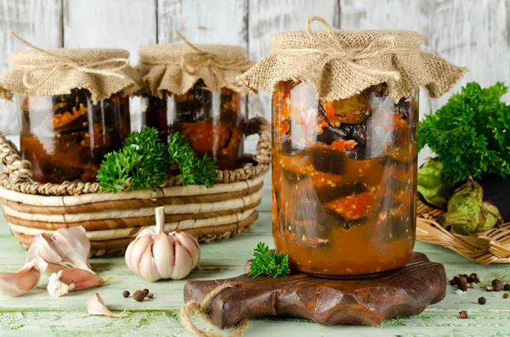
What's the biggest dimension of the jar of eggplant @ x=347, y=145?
0.169 m
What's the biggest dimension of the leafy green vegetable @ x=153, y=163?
0.095 m
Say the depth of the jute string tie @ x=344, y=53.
0.661 m
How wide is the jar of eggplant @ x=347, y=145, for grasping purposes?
0.099 m
